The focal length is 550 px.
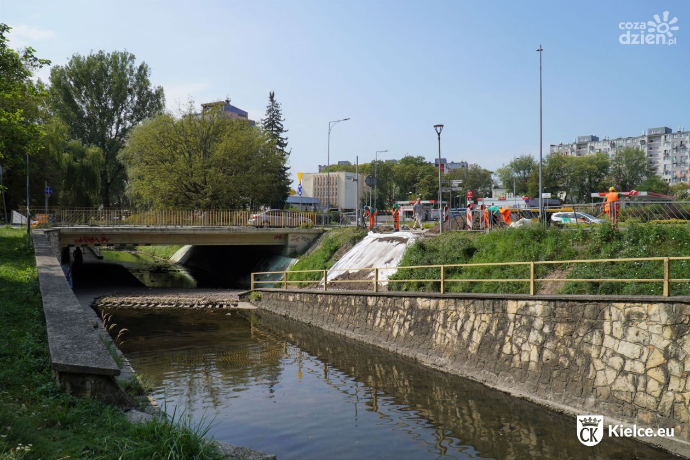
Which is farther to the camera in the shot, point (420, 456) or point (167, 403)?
point (167, 403)

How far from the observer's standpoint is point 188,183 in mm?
43594

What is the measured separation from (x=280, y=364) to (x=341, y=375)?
7.22ft

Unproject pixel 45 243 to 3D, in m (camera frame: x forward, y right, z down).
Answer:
(22.06, -11.95, 0.53)

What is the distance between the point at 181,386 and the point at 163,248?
4840 centimetres

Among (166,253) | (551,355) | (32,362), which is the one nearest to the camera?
(32,362)

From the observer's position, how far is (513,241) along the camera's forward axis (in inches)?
699

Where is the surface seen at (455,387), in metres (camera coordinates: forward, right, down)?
(12.88, 2.57, 3.68)

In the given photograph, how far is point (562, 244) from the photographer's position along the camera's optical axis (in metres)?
16.0

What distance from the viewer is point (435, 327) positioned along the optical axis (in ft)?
50.5

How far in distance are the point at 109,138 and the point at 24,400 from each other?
56982mm

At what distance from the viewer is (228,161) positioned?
43.8 metres

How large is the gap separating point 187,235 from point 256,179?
12036mm

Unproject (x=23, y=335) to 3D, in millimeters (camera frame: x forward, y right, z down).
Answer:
(8469, -4913, 1612)

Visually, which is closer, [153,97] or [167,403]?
[167,403]

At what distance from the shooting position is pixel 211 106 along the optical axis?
4738cm

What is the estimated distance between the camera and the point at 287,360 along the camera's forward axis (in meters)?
16.5

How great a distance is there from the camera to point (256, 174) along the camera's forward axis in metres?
44.8

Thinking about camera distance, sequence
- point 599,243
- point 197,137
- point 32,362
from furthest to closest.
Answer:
point 197,137 > point 599,243 > point 32,362

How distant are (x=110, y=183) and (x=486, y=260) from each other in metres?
50.3

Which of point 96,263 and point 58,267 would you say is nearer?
point 58,267

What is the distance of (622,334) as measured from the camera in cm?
1018

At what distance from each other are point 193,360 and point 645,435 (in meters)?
11.6
